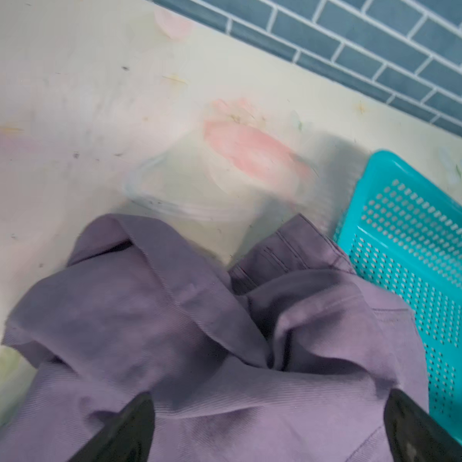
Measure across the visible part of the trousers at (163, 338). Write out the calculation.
Actual span ≈ 36.3 cm
Edge pixels: (3, 338), (420, 338)
Apparent span = 420 - 3 = 417 px
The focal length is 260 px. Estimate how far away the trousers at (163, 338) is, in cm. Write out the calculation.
Depth = focal length × actual span / apparent span = 260 × 36.3 / 417 = 22.6 cm
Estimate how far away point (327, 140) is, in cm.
43.7
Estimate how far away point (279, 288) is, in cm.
24.1
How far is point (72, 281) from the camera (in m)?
0.210
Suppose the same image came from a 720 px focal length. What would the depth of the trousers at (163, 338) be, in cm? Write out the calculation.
Depth = focal length × actual span / apparent span = 720 × 36.3 / 417 = 62.7 cm
